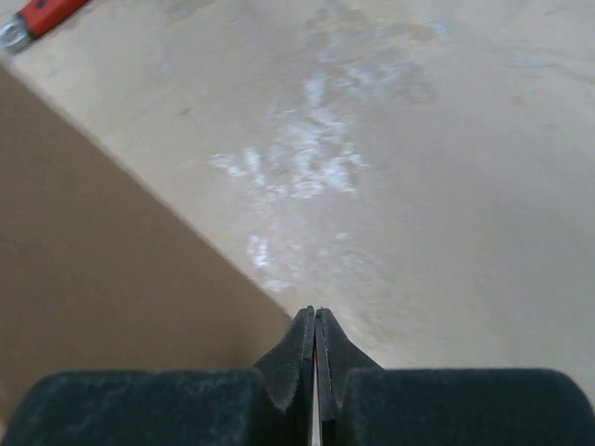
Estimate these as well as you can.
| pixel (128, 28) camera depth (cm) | 39.7 |
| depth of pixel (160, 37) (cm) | 38.3 |
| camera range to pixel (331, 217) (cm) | 28.7 |
